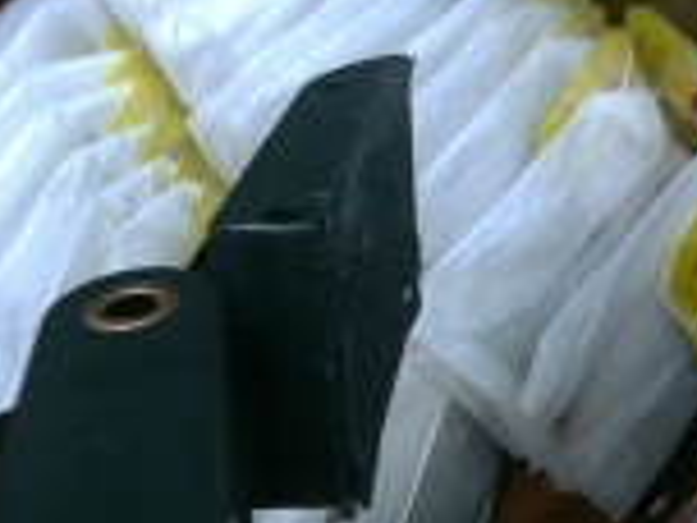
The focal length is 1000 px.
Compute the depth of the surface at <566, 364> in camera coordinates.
Around 133 millimetres

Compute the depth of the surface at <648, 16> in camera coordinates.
Around 154 millimetres

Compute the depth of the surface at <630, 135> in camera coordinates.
Around 152 millimetres

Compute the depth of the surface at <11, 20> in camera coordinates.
Around 162 millimetres

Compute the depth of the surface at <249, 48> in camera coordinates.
Around 156 millimetres

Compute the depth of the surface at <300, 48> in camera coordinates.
Around 155 millimetres

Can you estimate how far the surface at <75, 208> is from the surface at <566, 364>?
Around 74 millimetres

